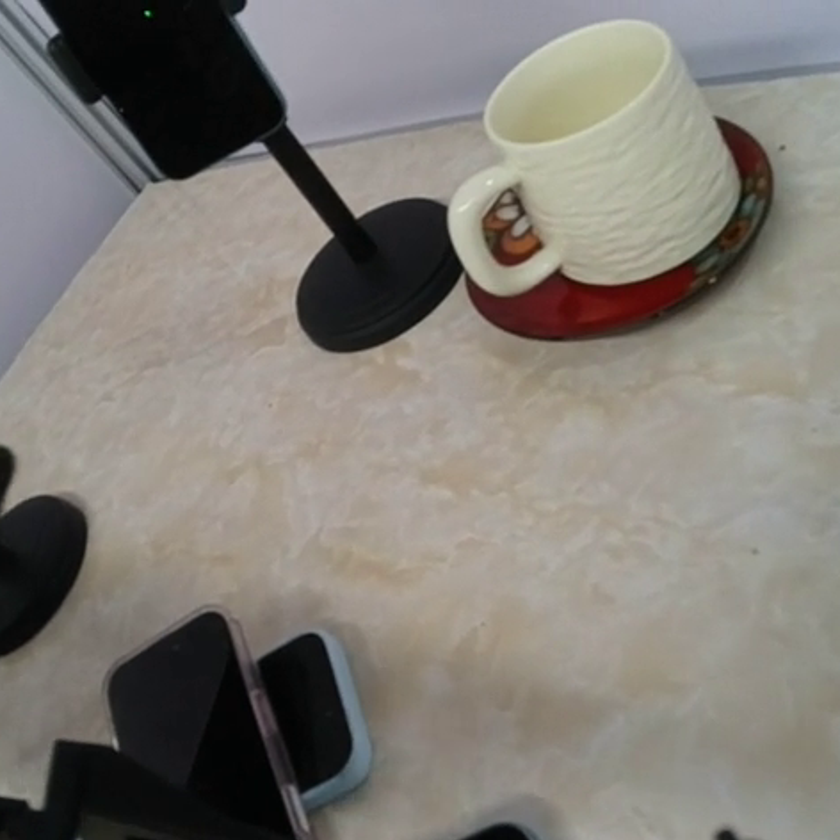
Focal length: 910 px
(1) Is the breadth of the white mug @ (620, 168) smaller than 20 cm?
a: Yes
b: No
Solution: a: Yes
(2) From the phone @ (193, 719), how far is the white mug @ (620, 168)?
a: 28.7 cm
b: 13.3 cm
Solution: a: 28.7 cm
